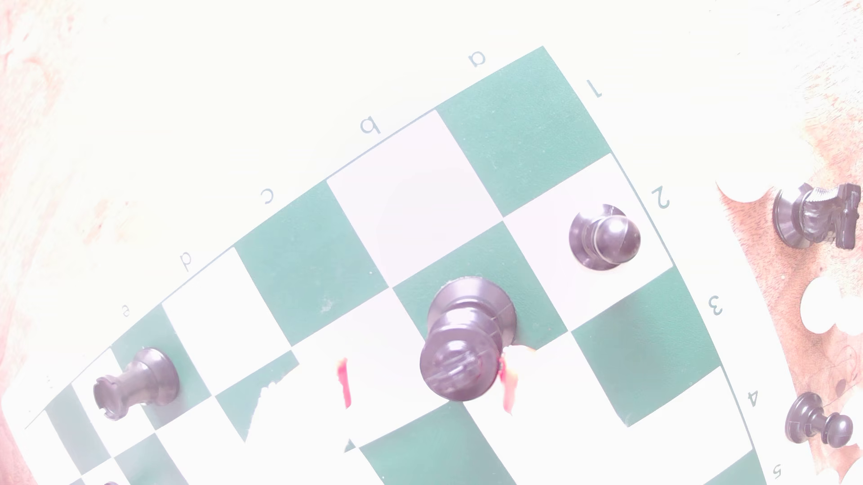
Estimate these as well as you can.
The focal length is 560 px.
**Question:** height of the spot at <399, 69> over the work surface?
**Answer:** 0.0 centimetres

